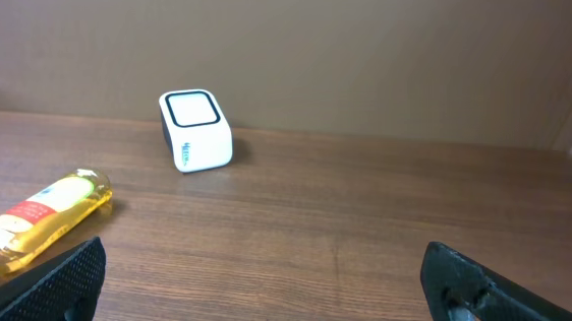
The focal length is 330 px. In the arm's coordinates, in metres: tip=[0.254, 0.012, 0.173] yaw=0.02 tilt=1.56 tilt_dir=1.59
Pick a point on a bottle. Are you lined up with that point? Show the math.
Bottle: at (9, 241)
Going straight down, the gripper lands: below the image
Gap right in the image ~ -0.222 m
Gap up in the image ~ 0.154 m
Image right, in the arm's axes = (cos(yaw), sin(yaw)) = (cos(0.02), sin(0.02)) = (1.000, 0.020)
Image up, in the arm's axes = (-sin(yaw), cos(yaw)) = (-0.020, 1.000)
Move = gap right * image right + gap up * image up = -0.222 * (1.000, 0.020) + 0.154 * (-0.020, 1.000) = (-0.225, 0.150) m
Goal = tip + move = (0.254, 0.012) + (-0.225, 0.150) = (0.029, 0.162) m
Distance to move = sqrt((-0.225)**2 + 0.150**2) = 0.270 m
Lined up (within 0.02 m)? 0.270 >= 0.02, so no
